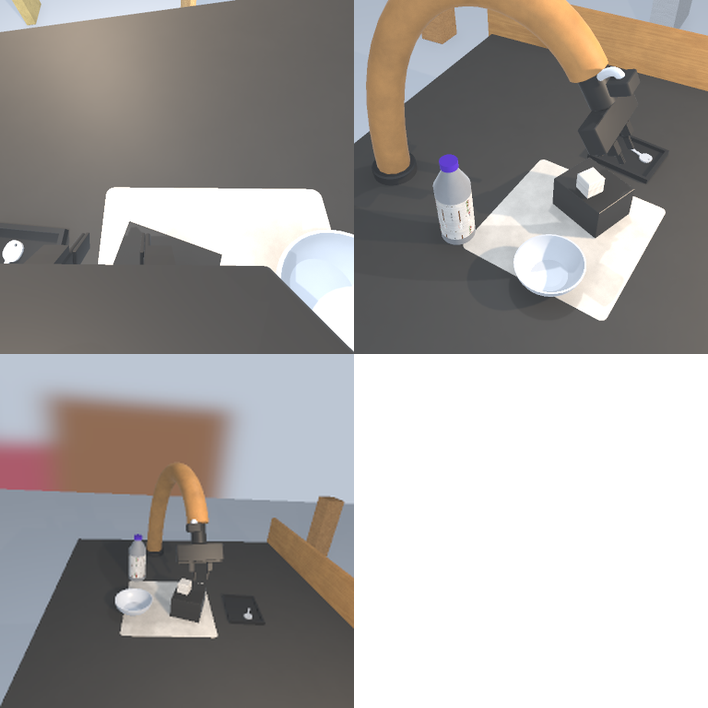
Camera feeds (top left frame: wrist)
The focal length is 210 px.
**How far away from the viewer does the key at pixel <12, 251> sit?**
10.1 in

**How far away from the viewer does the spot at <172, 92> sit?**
14.4 in

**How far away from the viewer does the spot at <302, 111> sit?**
14.0 in

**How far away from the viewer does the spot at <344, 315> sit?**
10.1 in

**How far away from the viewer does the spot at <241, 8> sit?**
17.5 in

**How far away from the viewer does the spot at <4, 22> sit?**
68.5 in

